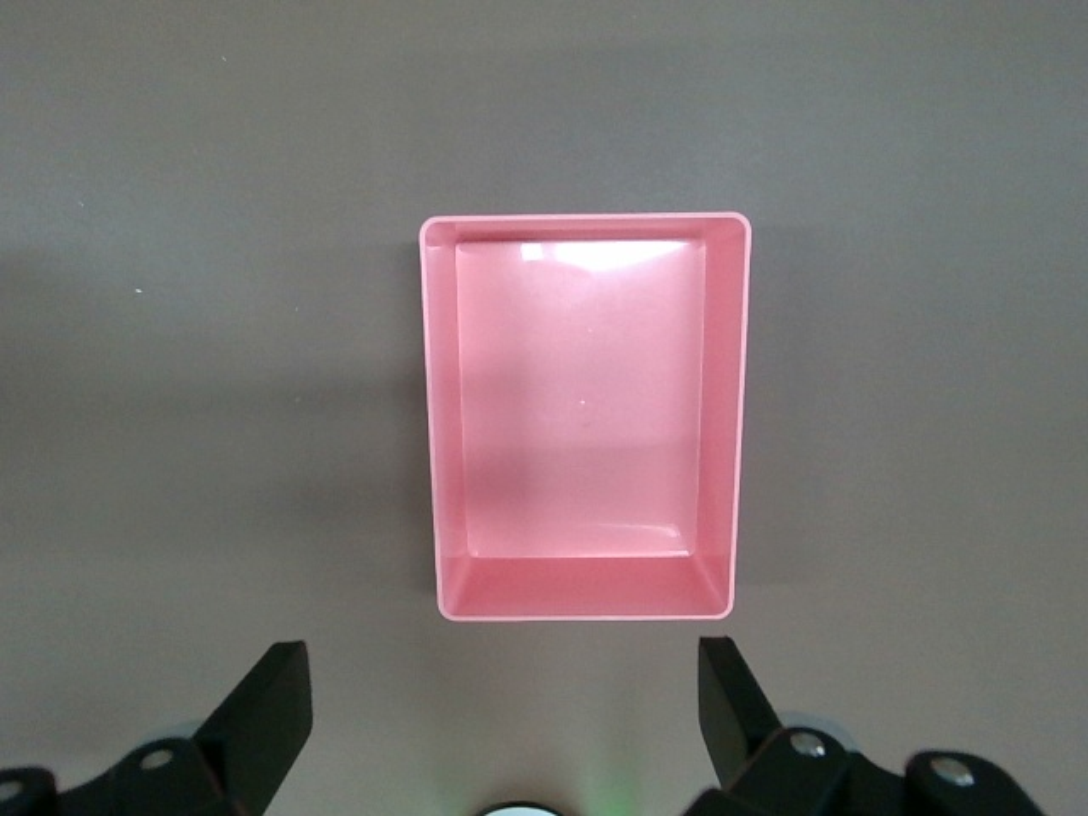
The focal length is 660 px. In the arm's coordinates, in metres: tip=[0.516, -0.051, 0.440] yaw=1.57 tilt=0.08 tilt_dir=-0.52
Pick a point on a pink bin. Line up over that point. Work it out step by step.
Pink bin: pixel (583, 332)
Going straight down, the gripper lands at: (551, 384)
Gap right in the image ≈ 0.030 m
Gap up in the image ≈ 0.046 m
Image right, in the arm's axes = (cos(yaw), sin(yaw)) = (cos(1.57), sin(1.57)) = (0.001, 1.000)
Image up, in the arm's axes = (-sin(yaw), cos(yaw)) = (-1.000, 0.001)
Move = gap right × image right + gap up × image up = 0.030 × (0.001, 1.000) + 0.046 × (-1.000, 0.001) = (-0.046, 0.030) m
Goal = tip + move = (0.516, -0.051) + (-0.046, 0.030) = (0.470, -0.021) m
Length of the move = √((-0.046)² + 0.030²) = 0.055 m
Lined up before moving (within 0.02 m)? 0.055 ≥ 0.02, so no
